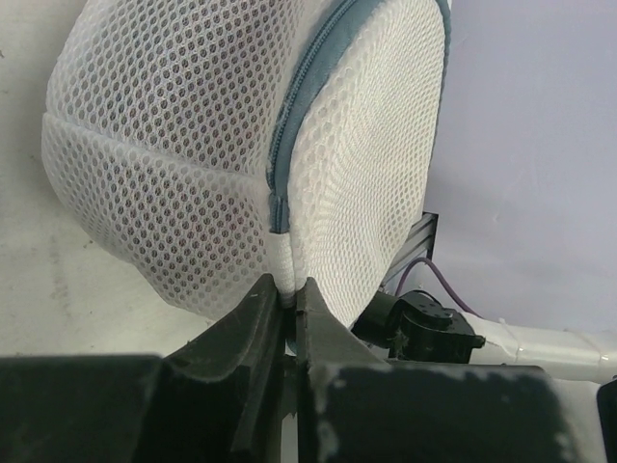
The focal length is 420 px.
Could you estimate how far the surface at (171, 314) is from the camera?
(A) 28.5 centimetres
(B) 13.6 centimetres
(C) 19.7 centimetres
(A) 28.5 centimetres

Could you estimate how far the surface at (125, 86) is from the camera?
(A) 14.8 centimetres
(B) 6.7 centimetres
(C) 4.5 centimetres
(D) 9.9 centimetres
(A) 14.8 centimetres

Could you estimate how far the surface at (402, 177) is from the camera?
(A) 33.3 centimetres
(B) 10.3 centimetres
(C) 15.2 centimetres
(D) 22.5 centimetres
(D) 22.5 centimetres

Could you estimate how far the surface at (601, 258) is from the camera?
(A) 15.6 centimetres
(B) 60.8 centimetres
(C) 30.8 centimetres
(B) 60.8 centimetres

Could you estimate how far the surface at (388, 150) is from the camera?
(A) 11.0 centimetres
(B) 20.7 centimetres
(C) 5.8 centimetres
(B) 20.7 centimetres

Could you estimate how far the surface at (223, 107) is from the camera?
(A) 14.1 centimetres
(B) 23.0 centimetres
(A) 14.1 centimetres

